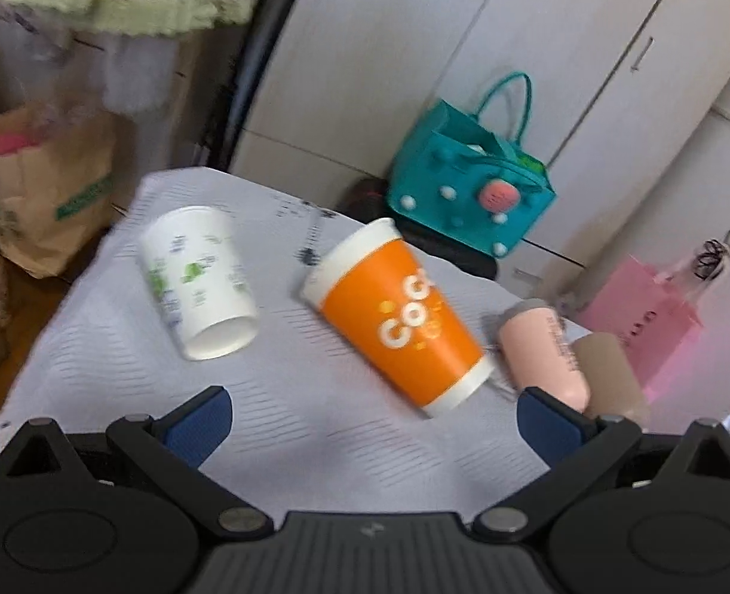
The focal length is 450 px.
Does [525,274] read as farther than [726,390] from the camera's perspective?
Yes

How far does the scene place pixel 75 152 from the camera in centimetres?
75.7

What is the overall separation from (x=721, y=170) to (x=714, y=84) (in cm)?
24.3

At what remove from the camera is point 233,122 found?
0.870 m

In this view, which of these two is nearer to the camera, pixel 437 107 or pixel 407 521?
pixel 407 521

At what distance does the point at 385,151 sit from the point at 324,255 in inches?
24.15

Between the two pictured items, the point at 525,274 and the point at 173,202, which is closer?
the point at 173,202

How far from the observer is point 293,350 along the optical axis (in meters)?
0.314

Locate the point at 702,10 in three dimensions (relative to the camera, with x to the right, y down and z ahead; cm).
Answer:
(81.9, -69.3, 67.1)

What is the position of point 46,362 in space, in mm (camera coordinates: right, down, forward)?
(-190, 39, 214)

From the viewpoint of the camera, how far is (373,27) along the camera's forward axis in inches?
29.69

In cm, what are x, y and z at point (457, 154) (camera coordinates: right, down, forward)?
(16.4, -25.2, 75.2)

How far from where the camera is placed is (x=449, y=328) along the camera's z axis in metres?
0.306

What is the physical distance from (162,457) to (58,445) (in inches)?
0.97

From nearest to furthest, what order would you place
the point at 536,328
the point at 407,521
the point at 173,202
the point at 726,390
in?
the point at 407,521 → the point at 173,202 → the point at 536,328 → the point at 726,390

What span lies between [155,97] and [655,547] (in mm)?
1010

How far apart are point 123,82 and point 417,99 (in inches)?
24.10

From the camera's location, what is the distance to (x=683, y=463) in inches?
2.62

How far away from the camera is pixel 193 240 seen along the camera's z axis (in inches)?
10.08

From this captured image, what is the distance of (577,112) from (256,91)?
718 millimetres

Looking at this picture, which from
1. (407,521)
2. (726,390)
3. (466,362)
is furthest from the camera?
(726,390)

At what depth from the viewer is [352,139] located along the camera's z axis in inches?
36.17

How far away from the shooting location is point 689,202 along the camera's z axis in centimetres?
93.1
